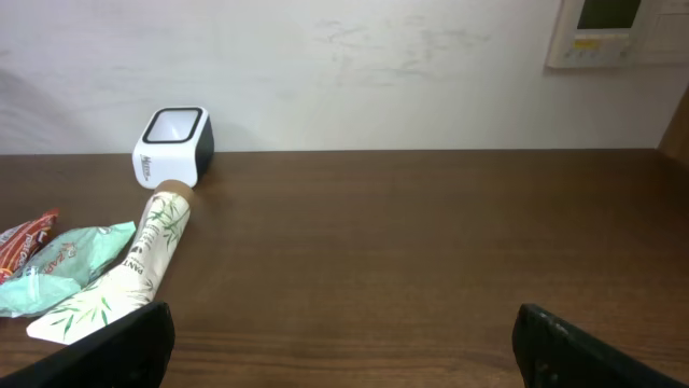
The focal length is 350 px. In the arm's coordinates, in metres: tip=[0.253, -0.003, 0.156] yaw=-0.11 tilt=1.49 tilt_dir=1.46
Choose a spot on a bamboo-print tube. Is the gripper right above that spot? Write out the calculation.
Bamboo-print tube: pixel (141, 264)
Going straight down, the gripper lands: below the image
Gap right in the image ~ -0.183 m
Gap up in the image ~ 0.173 m
Image right, in the arm's axes = (cos(yaw), sin(yaw)) = (cos(-0.11), sin(-0.11)) = (0.994, -0.110)
Image up, in the arm's axes = (-sin(yaw), cos(yaw)) = (0.110, 0.994)
Move = gap right * image right + gap up * image up = -0.183 * (0.994, -0.110) + 0.173 * (0.110, 0.994) = (-0.163, 0.192) m
Target = tip + move = (0.253, -0.003) + (-0.163, 0.192) = (0.090, 0.189) m
Distance to move = sqrt((-0.163)**2 + 0.192**2) = 0.252 m
Lined up (within 0.02 m)? 0.252 >= 0.02, so no
